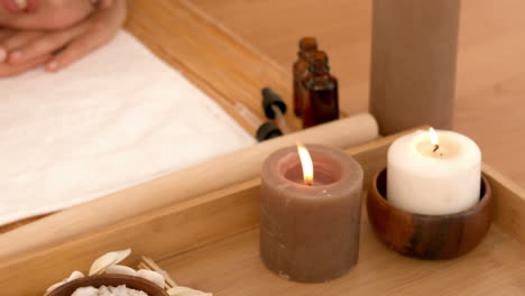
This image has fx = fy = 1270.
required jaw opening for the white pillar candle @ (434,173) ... 6.6 centimetres
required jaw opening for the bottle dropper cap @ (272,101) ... 1.9 centimetres
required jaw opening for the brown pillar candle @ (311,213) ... 6.9 centimetres
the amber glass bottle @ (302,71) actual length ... 6.9 centimetres
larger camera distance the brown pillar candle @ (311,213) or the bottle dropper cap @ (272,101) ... the bottle dropper cap
